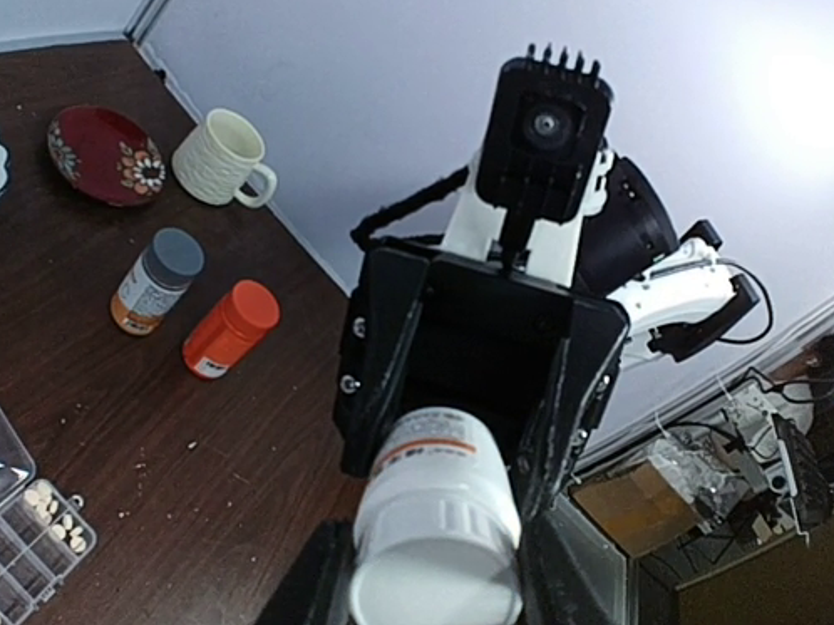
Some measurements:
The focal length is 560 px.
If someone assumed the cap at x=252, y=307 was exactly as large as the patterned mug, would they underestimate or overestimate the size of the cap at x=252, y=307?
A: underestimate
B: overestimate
B: overestimate
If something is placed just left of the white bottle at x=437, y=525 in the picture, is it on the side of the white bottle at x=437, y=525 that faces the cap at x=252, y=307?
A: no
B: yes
B: yes
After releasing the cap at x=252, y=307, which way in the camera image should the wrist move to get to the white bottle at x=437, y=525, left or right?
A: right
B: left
A: right
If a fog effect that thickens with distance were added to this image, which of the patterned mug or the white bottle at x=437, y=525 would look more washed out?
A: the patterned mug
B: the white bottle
A: the patterned mug
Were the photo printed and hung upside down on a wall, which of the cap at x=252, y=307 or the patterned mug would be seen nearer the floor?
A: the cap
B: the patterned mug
B: the patterned mug
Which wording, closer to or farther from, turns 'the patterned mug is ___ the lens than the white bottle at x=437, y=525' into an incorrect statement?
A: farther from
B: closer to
B: closer to
